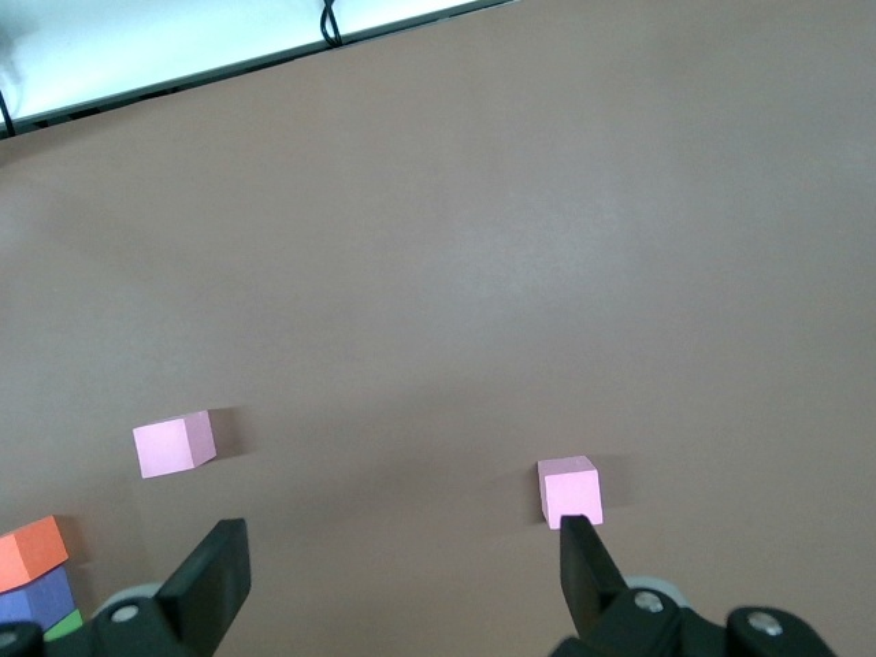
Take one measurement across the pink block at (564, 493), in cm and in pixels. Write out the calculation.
Actual span ≈ 6.7 cm
Edges: (541, 496), (599, 489)
Span in the image = √((599 - 541)² + (496 - 489)²) = 58 px
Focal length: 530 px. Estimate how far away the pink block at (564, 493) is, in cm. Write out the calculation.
Depth = focal length × actual span / span in the image = 530 × 6.7 / 58 = 61.2 cm
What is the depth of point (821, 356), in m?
0.63
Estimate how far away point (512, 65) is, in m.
0.63
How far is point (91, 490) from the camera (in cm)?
67.3
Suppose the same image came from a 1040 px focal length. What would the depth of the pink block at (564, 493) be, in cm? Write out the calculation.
Depth = focal length × actual span / span in the image = 1040 × 6.7 / 58 = 120.1 cm
